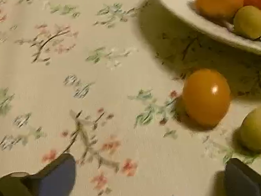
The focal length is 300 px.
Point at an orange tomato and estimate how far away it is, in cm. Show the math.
Pixel: (205, 97)
Opposite edges: (192, 123), (218, 72)
Size in pixels = √((218 − 192)² + (123 − 72)²) = 57 px
Real size ≈ 3.4 cm
Depth = focal length × real size ÷ size in pixels = 300 × 3.4 ÷ 57 = 17.9 cm
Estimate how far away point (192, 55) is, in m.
0.23
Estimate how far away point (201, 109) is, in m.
0.17
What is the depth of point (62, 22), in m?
0.26
